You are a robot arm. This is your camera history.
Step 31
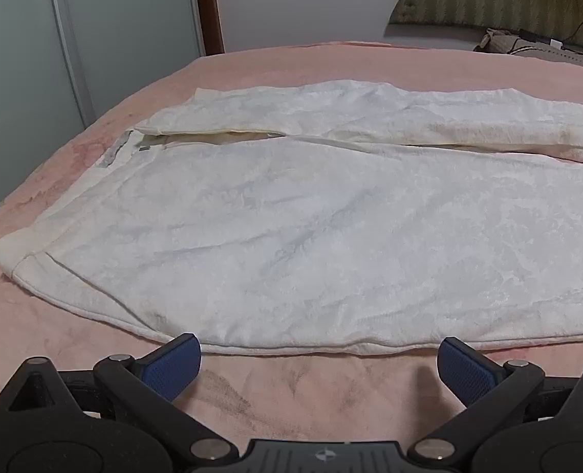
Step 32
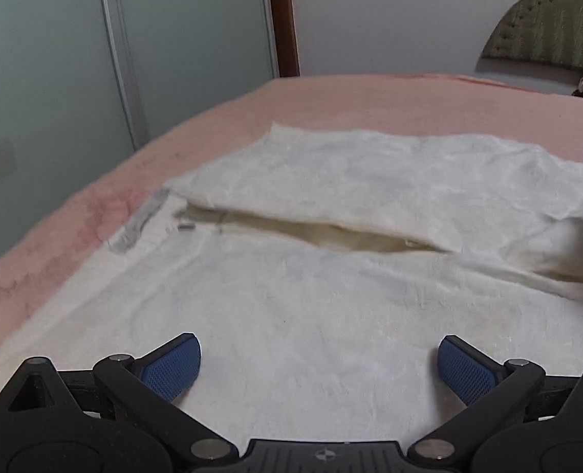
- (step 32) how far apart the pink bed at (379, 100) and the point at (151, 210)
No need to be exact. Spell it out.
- three hundred thirty-five millimetres
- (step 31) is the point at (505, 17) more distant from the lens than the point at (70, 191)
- yes
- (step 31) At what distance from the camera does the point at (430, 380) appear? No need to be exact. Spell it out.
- one hundred fifty-two millimetres
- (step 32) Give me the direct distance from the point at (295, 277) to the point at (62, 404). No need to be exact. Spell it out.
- one hundred twenty millimetres
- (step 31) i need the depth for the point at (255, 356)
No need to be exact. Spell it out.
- one hundred seventy-two millimetres
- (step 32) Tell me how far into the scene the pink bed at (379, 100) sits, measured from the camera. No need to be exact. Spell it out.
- four hundred sixty-five millimetres
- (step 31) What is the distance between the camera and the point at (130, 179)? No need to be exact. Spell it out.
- three hundred twelve millimetres
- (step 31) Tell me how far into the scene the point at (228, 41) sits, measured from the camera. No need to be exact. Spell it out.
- one thousand five hundred sixty-three millimetres
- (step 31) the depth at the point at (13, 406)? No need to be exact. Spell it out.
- sixty-nine millimetres
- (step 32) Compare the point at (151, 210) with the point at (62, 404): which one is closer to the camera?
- the point at (62, 404)
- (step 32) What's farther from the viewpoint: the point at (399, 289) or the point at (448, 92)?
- the point at (448, 92)
